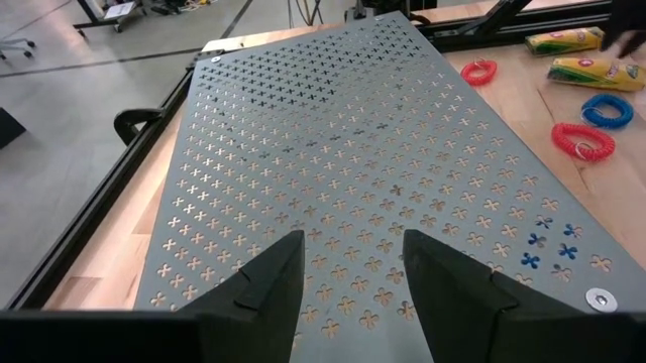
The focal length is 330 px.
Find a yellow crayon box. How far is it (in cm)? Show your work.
Location: (600, 74)
Opposite edges: (595, 87), (598, 59)
Size in pixels = √((598 - 595)² + (87 - 59)²) = 28 px
Actual size ≈ 3.3 cm
Depth = focal length × actual size / size in pixels = 330 × 3.3 / 28 = 38.9 cm
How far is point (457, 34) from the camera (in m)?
0.51
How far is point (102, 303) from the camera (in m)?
0.32
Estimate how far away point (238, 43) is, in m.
0.69
